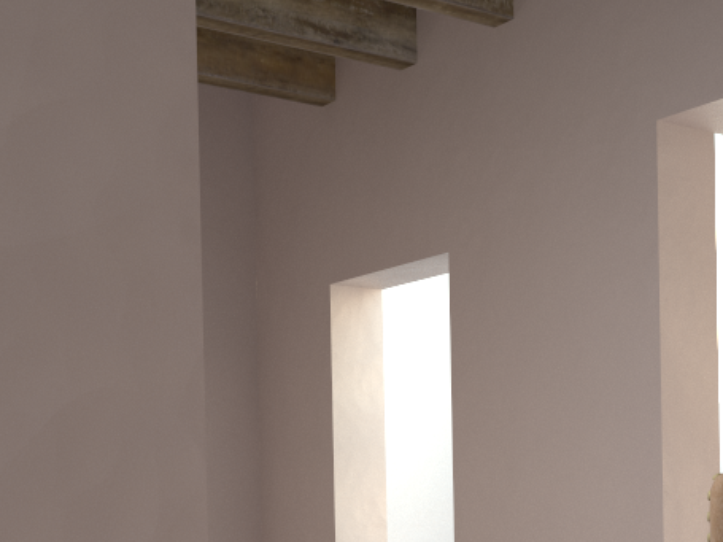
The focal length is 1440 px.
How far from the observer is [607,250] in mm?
4298

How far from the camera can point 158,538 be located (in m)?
0.80

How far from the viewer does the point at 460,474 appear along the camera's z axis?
481 cm

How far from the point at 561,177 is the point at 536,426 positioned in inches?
30.2

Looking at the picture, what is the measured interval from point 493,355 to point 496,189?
53cm

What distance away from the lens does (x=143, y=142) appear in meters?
0.84

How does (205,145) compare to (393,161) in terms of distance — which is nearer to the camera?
(393,161)

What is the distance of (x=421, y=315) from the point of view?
30.5 ft

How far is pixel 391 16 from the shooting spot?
5200 millimetres

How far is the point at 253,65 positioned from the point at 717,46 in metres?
2.01

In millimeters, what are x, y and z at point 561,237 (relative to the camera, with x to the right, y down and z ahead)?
(614, -102, 4484)

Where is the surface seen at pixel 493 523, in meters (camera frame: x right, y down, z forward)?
(0.42, 0.81, 4.64)

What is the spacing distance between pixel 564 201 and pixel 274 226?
5.93 feet

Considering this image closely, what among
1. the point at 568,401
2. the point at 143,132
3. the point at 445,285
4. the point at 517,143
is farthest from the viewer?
the point at 445,285

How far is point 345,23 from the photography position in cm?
509

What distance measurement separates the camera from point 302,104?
588 centimetres

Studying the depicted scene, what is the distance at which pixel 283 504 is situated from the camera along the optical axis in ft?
19.0

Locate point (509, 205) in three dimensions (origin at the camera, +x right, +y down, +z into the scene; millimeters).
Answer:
(475, -205, 4718)

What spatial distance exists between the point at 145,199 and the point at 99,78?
7 cm

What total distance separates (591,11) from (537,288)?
0.83 metres

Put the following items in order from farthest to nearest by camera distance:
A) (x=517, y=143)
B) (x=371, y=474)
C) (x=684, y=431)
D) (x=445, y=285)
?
(x=445, y=285)
(x=371, y=474)
(x=517, y=143)
(x=684, y=431)

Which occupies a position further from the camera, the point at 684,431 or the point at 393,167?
the point at 393,167

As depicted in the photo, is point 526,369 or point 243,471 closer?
point 526,369
